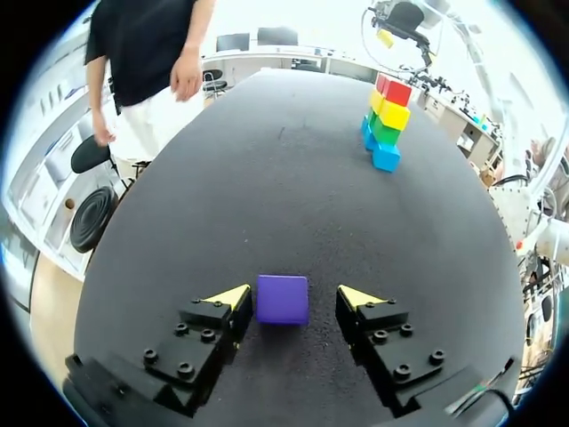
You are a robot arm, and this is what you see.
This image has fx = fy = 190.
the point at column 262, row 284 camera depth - 10.4 cm
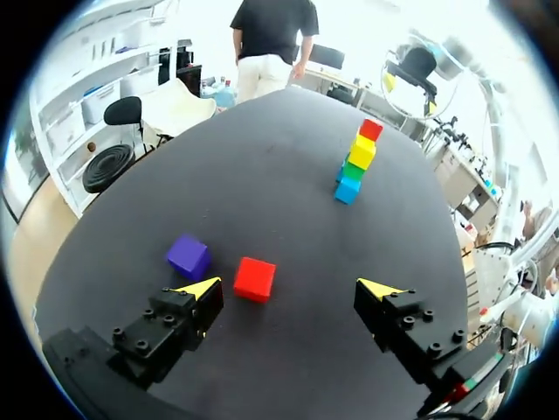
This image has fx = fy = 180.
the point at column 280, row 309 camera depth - 16.4 cm
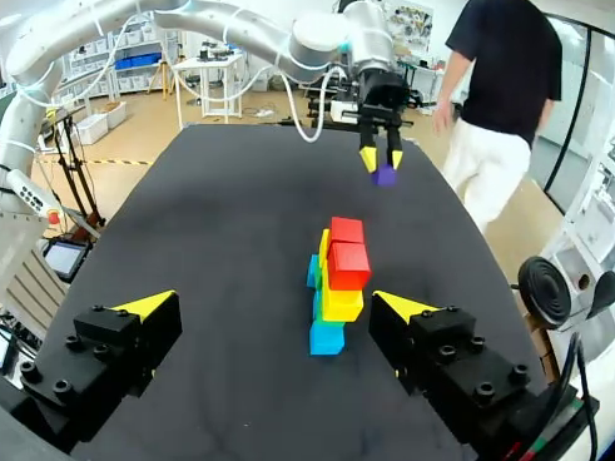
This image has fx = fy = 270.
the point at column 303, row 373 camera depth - 24.8 cm
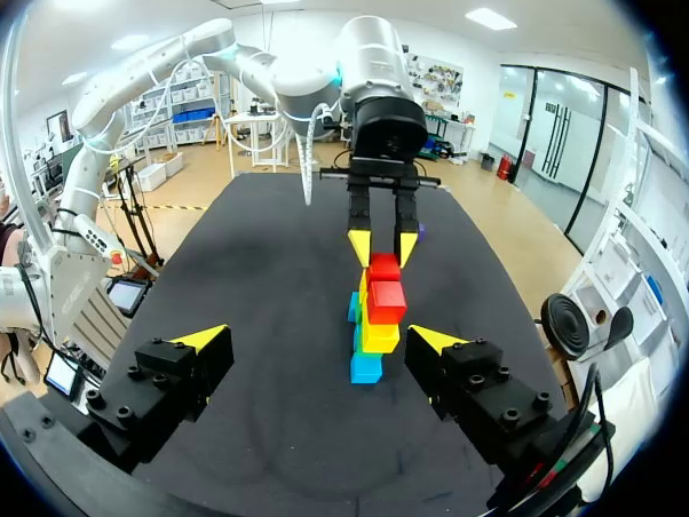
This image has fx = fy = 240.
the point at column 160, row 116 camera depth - 300.9 cm
